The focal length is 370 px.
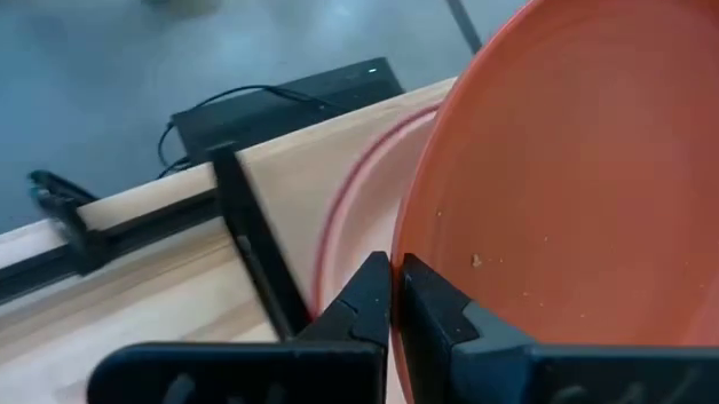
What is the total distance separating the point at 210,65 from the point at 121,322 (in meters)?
0.991

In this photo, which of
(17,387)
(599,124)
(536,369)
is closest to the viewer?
(536,369)

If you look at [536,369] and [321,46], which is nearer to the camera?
[536,369]

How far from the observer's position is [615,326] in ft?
0.484

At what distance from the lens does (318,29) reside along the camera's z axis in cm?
123.6

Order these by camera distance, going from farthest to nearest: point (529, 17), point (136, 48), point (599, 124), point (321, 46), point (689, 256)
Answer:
point (321, 46)
point (136, 48)
point (689, 256)
point (599, 124)
point (529, 17)

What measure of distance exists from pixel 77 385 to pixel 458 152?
12.08 inches

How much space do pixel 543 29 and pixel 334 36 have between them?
125.2 cm

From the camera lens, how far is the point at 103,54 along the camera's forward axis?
1.007 metres

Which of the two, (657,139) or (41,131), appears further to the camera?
(41,131)

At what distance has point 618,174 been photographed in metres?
0.137

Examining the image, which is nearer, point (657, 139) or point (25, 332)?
point (657, 139)

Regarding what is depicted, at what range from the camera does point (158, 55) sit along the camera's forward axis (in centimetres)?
105.1

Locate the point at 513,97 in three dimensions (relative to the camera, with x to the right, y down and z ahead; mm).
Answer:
(48, -33, 116)

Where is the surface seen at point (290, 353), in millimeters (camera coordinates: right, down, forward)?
(-6, 14, 34)

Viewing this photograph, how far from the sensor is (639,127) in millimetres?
136

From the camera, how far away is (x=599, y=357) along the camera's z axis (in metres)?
0.034

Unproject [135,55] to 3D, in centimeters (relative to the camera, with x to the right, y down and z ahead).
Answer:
(-62.4, -40.8, 103.3)

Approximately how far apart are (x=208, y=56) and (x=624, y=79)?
3.850 ft

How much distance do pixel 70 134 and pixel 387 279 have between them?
1147mm

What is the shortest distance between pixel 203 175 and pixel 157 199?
0.038m

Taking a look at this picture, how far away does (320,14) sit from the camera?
1.250 m

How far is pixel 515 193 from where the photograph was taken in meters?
0.125
